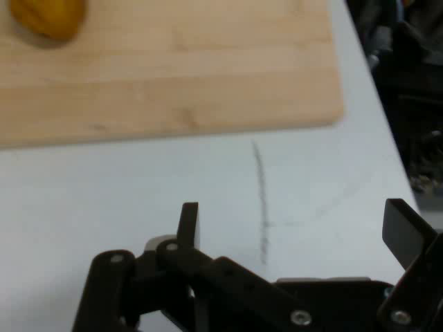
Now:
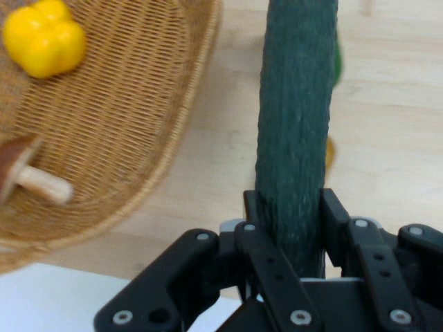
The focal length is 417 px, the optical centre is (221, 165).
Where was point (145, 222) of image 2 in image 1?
out of view
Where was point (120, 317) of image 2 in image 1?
on the gripper
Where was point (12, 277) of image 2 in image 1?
out of view
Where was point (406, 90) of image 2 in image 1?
out of view
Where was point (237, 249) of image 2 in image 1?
on the gripper
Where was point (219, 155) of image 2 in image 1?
out of view
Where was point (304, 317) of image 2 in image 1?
on the gripper
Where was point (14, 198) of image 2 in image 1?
out of view
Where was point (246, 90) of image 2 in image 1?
out of view
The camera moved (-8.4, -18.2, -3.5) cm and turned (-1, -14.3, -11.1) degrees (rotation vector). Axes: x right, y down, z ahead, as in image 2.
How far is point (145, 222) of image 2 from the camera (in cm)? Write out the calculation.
Same point in image 1: out of view, so can't triangulate
Depth by eye ≈ 42.7 cm
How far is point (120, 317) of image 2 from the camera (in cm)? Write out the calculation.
Same point in image 1: it moves with the camera, so can't triangulate
Depth by eye ≈ 10.4 cm
